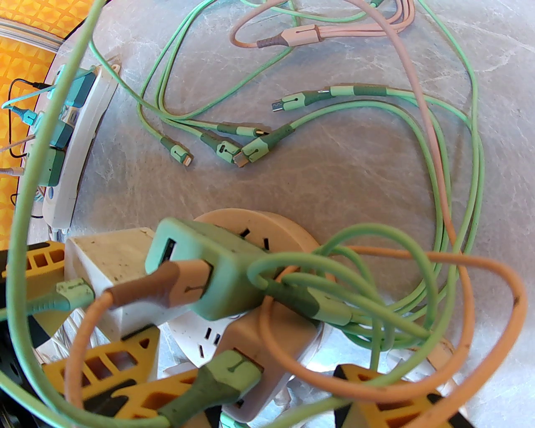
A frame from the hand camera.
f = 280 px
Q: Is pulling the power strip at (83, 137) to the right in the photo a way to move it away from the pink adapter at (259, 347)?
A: no
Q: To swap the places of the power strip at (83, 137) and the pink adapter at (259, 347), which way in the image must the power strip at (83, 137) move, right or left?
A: right
